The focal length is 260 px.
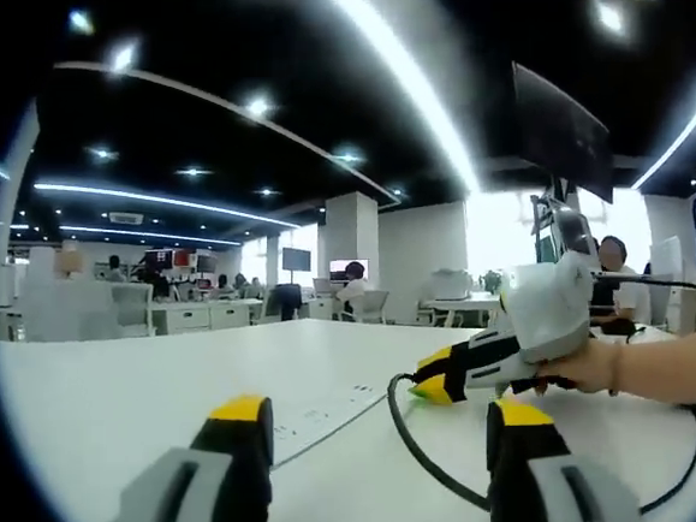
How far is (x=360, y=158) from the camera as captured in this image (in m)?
3.803

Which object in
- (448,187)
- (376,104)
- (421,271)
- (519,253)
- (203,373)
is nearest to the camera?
(203,373)

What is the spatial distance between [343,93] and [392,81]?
1.811ft

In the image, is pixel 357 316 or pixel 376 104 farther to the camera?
pixel 357 316

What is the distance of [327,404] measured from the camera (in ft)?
0.808

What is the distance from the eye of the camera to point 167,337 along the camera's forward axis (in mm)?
543

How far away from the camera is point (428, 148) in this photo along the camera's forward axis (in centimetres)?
346.0

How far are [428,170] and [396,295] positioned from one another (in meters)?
2.788

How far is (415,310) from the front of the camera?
5.198 m

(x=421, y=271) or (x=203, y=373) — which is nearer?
(x=203, y=373)

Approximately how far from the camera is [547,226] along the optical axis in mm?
1347

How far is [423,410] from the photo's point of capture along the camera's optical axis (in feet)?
0.720

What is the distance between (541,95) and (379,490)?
96.3cm

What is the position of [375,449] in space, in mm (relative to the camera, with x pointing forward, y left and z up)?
(160, -18, -148)

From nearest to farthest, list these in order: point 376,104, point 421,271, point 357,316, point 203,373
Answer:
point 203,373
point 376,104
point 357,316
point 421,271

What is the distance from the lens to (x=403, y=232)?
5638 millimetres

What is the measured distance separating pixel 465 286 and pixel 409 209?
143.42 inches

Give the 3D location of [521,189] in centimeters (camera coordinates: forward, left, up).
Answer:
(394.5, -328.7, 146.5)

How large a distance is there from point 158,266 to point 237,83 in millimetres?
3404

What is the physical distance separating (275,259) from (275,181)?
232.3cm

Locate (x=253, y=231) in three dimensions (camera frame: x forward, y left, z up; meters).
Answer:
(6.189, 2.444, 0.775)

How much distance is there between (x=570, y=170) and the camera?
53.1cm

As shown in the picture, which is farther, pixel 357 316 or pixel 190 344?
pixel 357 316
